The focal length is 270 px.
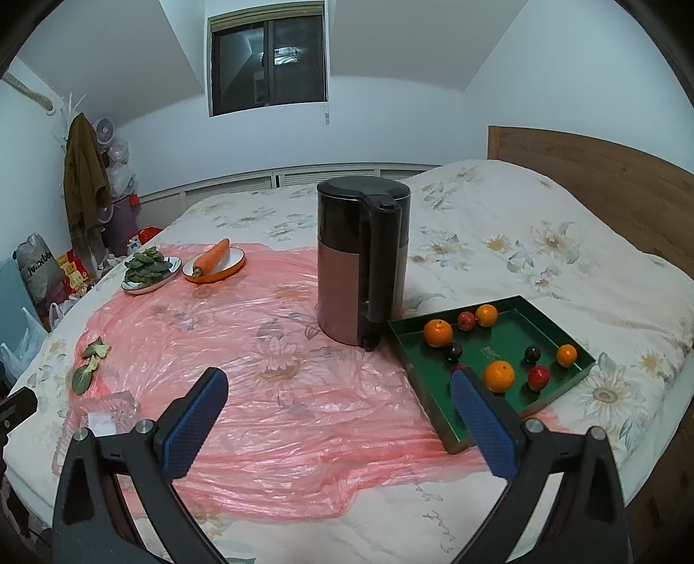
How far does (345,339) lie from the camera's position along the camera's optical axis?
0.416 meters

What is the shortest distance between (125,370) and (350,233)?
16.97 inches

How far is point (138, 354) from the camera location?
1.192 ft

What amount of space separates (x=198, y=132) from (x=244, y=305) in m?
1.971

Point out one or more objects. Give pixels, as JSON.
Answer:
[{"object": "green tray", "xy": [438, 393]}, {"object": "glass dish", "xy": [126, 401]}]

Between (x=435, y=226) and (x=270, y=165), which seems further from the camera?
(x=270, y=165)

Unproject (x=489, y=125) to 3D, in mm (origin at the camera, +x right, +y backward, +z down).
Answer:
(1106, -1450, -1219)

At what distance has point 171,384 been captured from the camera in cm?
31.3

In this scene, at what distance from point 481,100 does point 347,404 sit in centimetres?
225.8

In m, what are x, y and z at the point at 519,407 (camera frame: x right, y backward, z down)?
(0.234, -0.265, 0.151)

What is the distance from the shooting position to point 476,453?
21.9 centimetres

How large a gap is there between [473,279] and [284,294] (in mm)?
410

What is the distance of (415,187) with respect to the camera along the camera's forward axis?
119.3cm

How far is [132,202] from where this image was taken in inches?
68.51

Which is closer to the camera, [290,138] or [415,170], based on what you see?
[290,138]

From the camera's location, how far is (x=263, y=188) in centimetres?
198.4

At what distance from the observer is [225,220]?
38.89 inches

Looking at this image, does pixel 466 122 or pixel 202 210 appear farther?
pixel 466 122
